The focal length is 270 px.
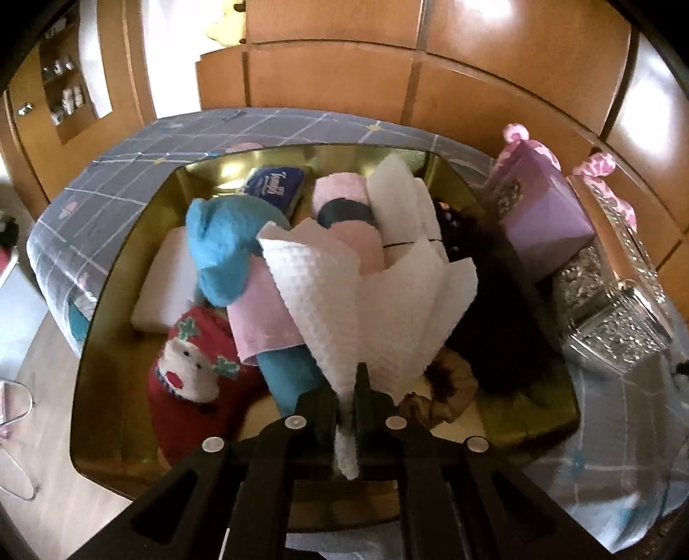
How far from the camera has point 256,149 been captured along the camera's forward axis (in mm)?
225

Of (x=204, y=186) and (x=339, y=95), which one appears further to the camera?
(x=339, y=95)

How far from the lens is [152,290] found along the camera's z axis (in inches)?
6.41

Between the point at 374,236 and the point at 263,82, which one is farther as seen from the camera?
the point at 263,82

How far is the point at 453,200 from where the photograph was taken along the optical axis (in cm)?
22.3

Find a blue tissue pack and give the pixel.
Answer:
(276, 185)

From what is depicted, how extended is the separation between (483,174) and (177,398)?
44.4 cm

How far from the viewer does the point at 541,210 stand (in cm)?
14.0

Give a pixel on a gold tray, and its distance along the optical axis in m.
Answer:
(538,424), 0.123 m

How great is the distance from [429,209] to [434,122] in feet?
1.28

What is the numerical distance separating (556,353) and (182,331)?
215mm

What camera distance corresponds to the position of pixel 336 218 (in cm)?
17.9

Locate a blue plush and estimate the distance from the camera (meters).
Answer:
(224, 254), 0.132 meters

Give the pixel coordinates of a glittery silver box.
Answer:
(612,310)

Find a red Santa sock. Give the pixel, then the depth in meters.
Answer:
[190,366], 0.116 meters

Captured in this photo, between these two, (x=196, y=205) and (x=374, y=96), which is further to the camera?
(x=374, y=96)

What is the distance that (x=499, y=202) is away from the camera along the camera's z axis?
0.649 feet

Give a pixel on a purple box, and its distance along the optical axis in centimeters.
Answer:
[543, 216], 14.2 centimeters

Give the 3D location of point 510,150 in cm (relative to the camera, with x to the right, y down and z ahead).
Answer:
(20.0, -17.9, 23.0)

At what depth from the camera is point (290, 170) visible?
0.22m

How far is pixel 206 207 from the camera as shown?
13.0cm

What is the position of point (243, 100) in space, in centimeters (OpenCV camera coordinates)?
(-25.2, -51.1, 49.6)

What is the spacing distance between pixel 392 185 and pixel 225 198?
0.11 meters
